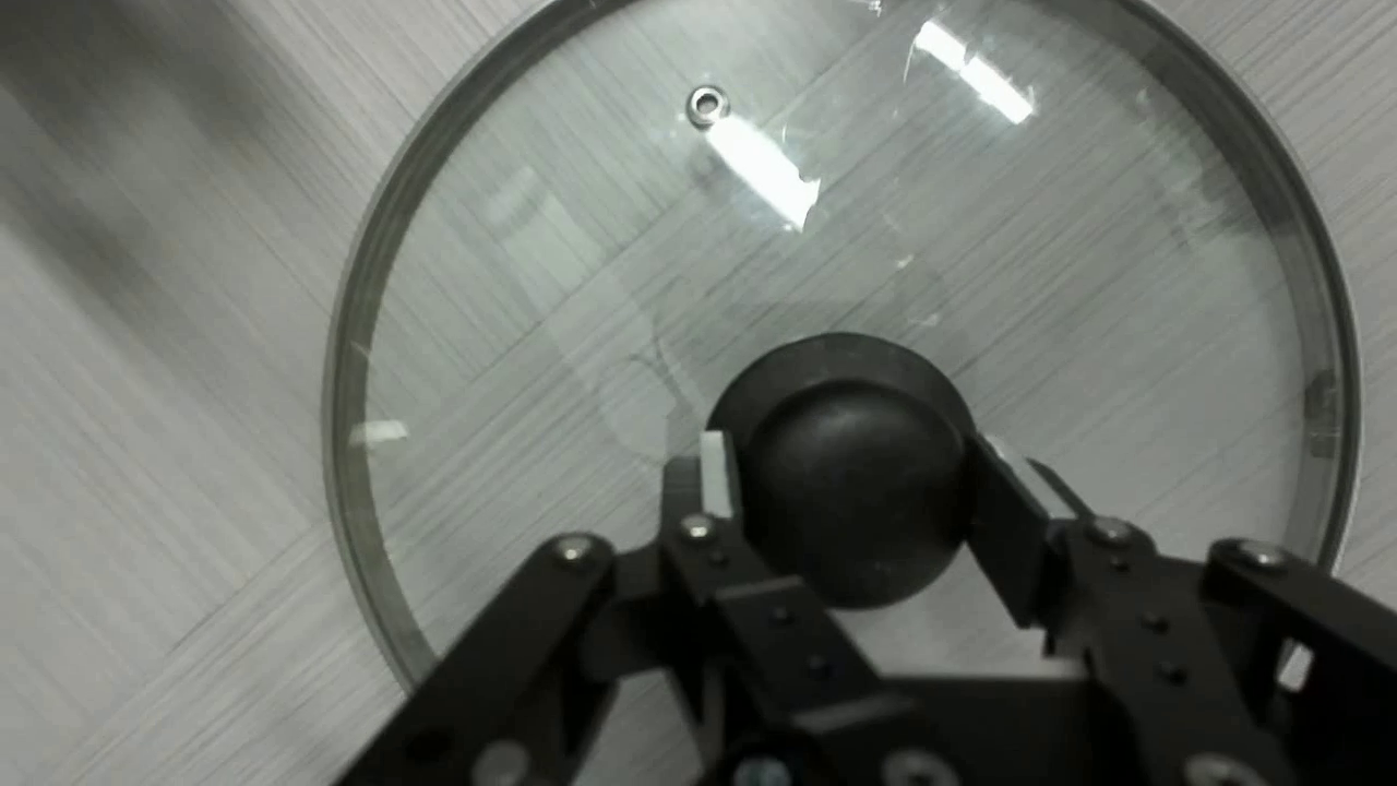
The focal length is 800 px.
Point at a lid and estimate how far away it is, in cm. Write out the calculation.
Pixel: (982, 181)
Endpoints: (329, 361), (1326, 234)
Apparent size = √((1326 − 329)² + (361 − 234)²) = 1005 px
True size ≈ 24.4 cm
Depth = focal length × true size / apparent size = 800 × 24.4 / 1005 = 19.4 cm
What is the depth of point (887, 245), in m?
0.20
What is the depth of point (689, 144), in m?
0.20
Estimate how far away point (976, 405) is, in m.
0.20
